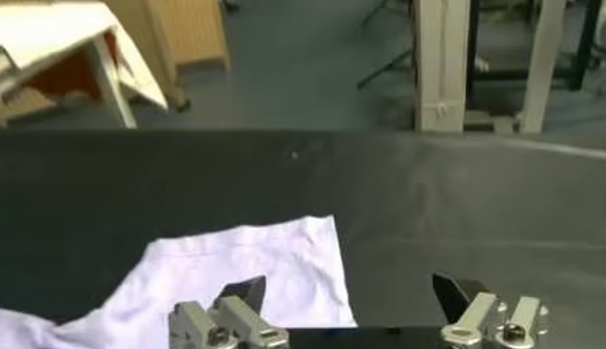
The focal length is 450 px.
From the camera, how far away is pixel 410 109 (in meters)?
2.069

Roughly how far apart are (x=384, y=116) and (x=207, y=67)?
1.283 metres

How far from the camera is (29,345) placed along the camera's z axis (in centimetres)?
30.9

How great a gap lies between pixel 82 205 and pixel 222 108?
1.958 metres

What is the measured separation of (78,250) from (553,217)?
0.385 m

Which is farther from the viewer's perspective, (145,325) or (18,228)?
(18,228)

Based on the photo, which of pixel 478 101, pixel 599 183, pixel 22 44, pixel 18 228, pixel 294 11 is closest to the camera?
pixel 599 183

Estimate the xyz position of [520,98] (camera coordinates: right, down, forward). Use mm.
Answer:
(1023, -354, 2043)

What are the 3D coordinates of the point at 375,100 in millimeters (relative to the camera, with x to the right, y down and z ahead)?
(358, -364, 2198)

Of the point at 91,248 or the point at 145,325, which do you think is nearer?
the point at 145,325

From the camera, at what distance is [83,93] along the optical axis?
1.250 m

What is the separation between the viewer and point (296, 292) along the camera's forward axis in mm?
310

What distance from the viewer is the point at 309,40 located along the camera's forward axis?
2.968 metres

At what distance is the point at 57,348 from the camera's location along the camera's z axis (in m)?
0.302

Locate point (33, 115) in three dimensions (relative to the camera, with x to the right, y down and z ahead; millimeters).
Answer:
(-1319, -290, 2271)

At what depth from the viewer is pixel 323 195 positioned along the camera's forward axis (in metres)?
0.396

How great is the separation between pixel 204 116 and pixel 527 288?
214.4 cm

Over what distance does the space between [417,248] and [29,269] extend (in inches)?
12.22

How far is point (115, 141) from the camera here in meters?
0.525

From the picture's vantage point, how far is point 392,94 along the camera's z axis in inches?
87.64

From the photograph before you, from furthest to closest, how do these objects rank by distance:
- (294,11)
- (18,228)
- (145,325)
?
(294,11) → (18,228) → (145,325)

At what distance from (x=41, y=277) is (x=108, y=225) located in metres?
0.065

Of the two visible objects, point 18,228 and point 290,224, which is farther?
point 18,228
